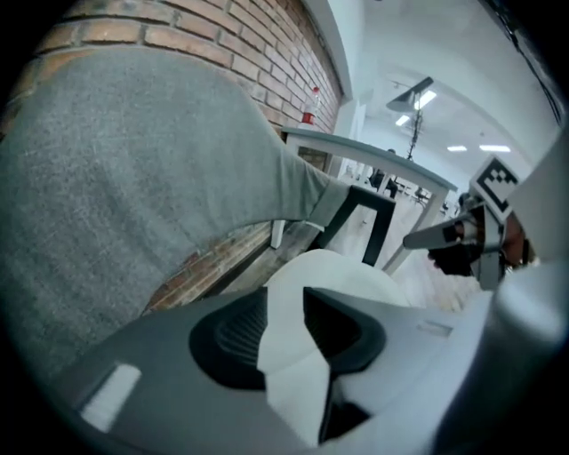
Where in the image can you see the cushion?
(342, 266)

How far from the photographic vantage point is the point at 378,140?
299.2cm

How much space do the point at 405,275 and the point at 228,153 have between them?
5.914ft

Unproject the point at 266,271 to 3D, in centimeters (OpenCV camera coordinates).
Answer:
(-11.8, 28.9, 77.6)

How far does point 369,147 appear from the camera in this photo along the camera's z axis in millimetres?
420

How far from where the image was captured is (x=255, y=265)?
796 mm

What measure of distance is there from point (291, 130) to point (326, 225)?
1.577 ft

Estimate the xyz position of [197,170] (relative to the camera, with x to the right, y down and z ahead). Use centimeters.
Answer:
(-10.8, -6.6, 14.2)

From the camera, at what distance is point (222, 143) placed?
0.157 m

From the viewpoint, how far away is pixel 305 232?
119.0cm

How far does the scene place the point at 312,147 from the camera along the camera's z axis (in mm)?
544

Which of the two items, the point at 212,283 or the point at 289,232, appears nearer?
the point at 212,283

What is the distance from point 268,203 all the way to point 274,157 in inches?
3.36

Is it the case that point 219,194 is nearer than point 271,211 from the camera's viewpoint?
Yes

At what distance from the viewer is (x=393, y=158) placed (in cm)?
39.5

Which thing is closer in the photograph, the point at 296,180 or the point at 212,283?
the point at 296,180

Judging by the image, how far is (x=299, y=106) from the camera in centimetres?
57.8

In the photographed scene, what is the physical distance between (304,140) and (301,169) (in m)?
0.401
